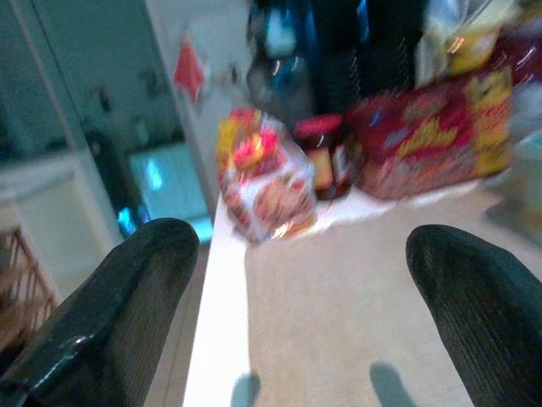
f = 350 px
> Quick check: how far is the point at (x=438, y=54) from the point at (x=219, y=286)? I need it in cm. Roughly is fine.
About 46 cm
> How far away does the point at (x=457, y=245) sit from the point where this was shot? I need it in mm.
About 80 mm
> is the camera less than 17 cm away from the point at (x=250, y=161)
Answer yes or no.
No
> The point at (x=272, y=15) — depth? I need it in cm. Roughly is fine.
About 55 cm
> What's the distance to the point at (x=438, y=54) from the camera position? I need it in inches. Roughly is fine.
About 20 in
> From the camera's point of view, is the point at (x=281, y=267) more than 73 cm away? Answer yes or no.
No
